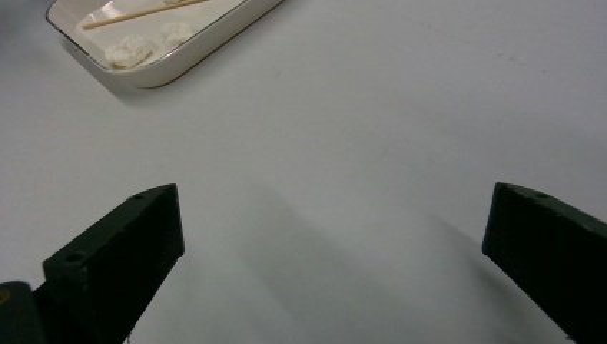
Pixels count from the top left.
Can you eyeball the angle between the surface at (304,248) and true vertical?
roughly 90 deg

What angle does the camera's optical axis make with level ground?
roughly 55 deg

